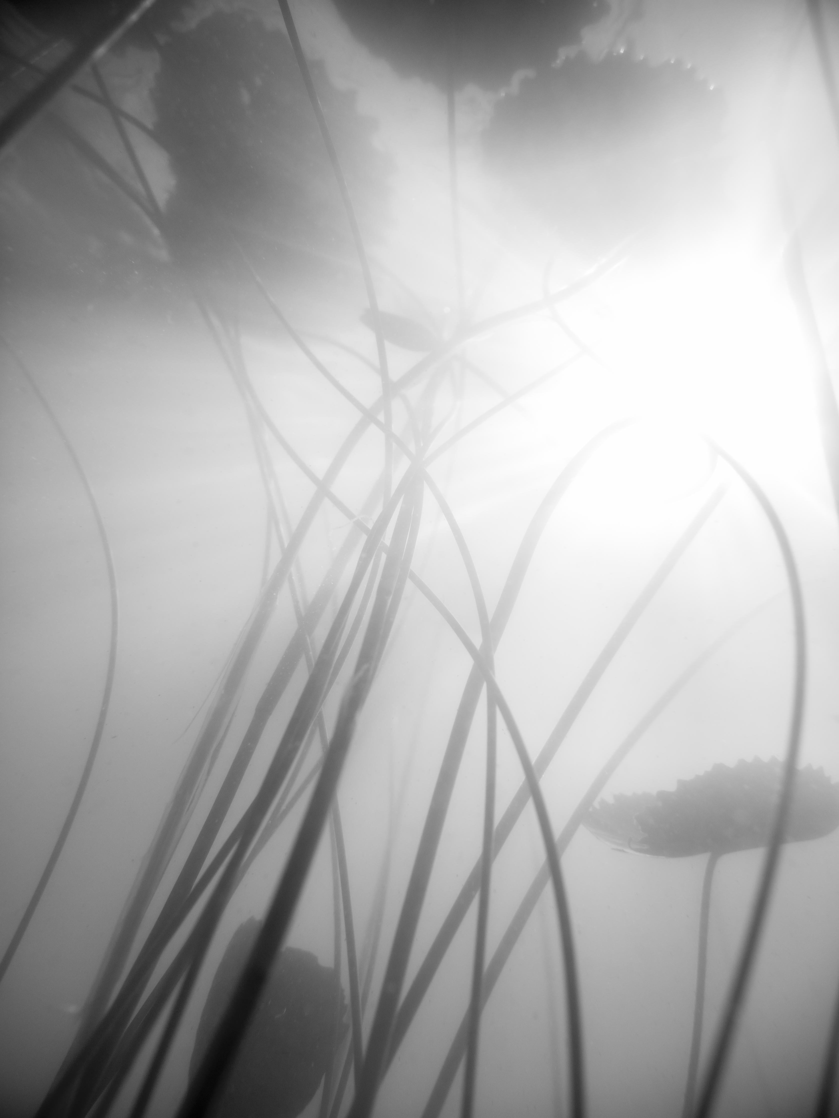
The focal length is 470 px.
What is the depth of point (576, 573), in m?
0.569
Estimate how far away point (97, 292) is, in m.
0.693
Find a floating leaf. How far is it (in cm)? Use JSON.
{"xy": [402, 331], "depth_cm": 58.1}
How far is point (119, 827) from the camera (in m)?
0.533
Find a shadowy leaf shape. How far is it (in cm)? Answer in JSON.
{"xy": [611, 145], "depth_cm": 46.0}
